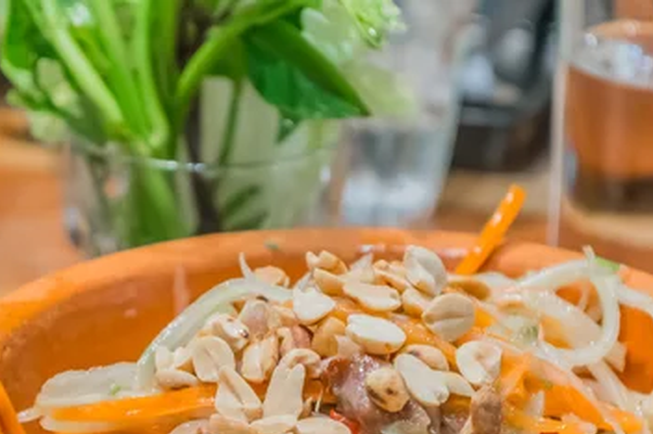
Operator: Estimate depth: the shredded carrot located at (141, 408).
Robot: Approx. 35.1 cm.
